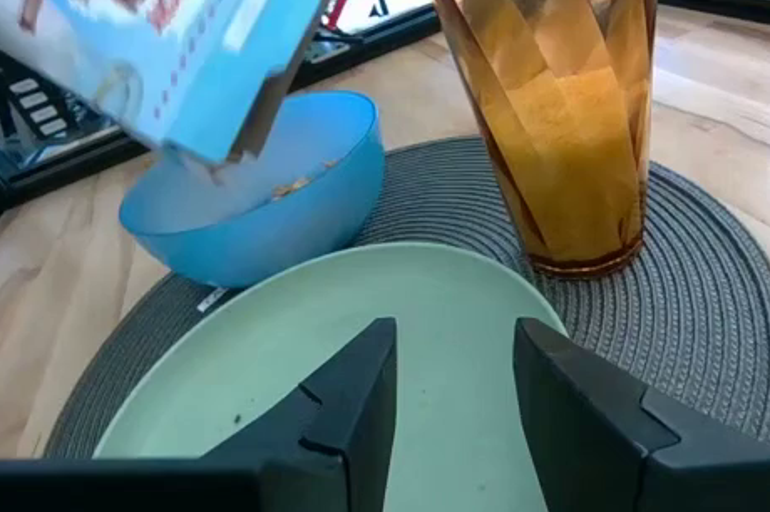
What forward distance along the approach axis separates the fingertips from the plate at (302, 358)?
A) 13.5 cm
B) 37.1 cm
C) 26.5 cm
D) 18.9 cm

A

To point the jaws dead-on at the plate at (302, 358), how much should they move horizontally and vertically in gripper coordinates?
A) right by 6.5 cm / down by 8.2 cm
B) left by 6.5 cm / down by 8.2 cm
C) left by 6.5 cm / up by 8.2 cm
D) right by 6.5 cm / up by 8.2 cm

B

